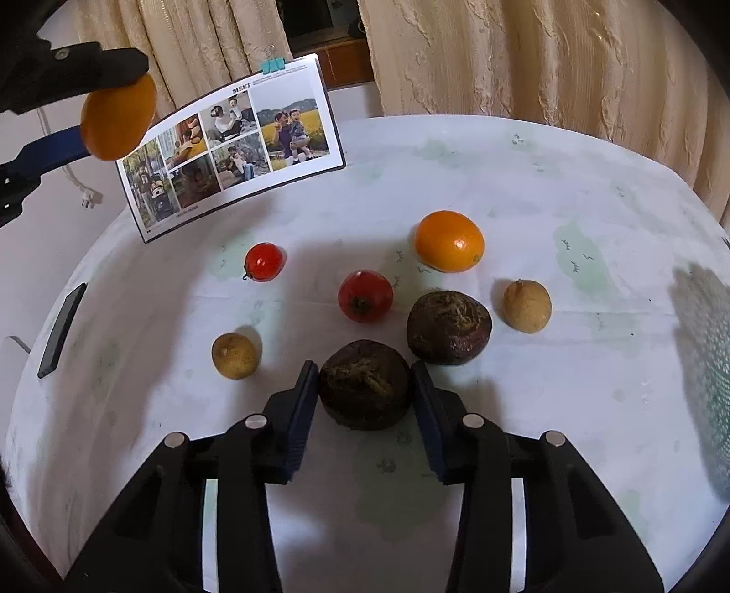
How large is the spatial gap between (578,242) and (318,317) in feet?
0.628

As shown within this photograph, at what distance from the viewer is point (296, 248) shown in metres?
0.214

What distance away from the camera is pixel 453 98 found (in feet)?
1.451

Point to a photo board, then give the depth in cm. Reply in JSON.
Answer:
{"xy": [228, 142], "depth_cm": 26.8}

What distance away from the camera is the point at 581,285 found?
0.447ft

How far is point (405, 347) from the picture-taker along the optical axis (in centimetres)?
14.2

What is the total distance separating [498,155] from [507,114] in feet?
1.255

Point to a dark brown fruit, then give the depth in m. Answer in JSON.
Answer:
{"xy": [365, 383], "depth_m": 0.102}

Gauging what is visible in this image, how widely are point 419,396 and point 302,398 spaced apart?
42 mm

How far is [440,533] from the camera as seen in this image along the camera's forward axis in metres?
0.079

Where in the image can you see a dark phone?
(62, 331)

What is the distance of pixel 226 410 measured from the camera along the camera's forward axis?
0.439 ft

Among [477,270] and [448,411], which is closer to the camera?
[448,411]

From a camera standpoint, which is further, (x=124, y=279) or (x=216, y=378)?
(x=124, y=279)

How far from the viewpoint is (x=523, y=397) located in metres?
0.108

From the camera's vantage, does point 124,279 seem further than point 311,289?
Yes

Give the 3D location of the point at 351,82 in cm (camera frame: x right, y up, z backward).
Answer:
(-2.3, 52.3, -53.3)

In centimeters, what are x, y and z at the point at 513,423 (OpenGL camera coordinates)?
(6.7, -5.6, -10.2)

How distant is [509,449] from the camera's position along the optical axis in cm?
6.6

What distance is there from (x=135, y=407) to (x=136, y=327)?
0.292 feet
